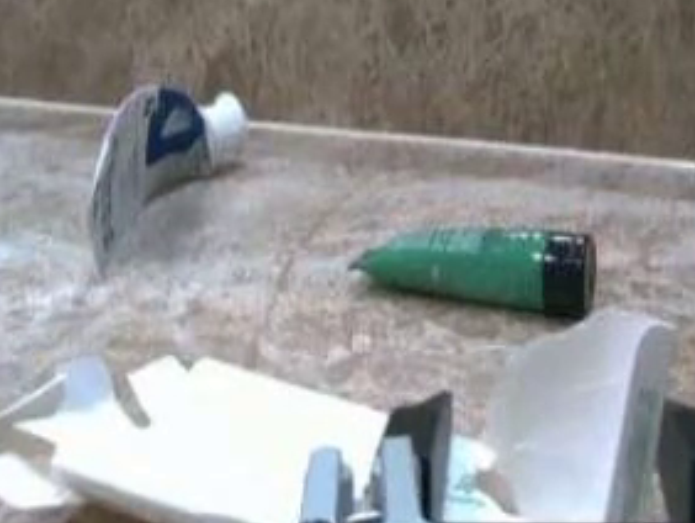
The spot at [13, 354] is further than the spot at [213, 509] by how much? 116 mm.
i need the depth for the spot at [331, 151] 501 mm.
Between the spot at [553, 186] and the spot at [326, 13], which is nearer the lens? The spot at [553, 186].
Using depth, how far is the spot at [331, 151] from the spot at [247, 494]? 299 mm.
